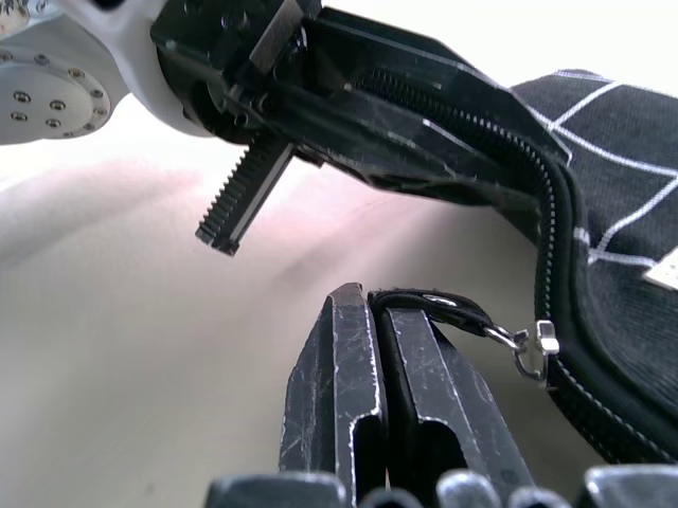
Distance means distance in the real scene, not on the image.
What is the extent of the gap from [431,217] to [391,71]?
0.245 ft

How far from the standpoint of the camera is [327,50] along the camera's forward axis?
0.359ft

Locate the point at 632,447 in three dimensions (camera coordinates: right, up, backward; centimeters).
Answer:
(4.7, -3.1, -6.5)

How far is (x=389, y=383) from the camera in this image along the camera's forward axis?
6.6cm

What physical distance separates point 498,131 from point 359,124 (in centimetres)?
3.1

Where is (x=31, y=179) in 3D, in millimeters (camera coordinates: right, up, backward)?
(-191, 47, -261)

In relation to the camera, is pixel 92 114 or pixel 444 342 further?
pixel 92 114

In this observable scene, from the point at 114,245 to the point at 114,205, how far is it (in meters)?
0.029

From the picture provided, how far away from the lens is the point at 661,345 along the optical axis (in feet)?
0.286

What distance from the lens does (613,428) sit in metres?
0.066

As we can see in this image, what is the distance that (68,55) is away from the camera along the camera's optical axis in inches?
5.99

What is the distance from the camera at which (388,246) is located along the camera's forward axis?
0.535ft

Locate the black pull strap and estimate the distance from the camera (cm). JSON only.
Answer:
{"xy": [430, 306], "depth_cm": 8.1}

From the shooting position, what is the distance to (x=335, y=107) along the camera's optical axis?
4.04 inches

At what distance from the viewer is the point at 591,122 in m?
0.145

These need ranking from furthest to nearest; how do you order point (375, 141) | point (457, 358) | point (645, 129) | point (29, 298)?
1. point (29, 298)
2. point (645, 129)
3. point (375, 141)
4. point (457, 358)

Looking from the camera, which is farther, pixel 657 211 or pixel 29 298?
pixel 29 298

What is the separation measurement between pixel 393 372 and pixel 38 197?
0.269 meters
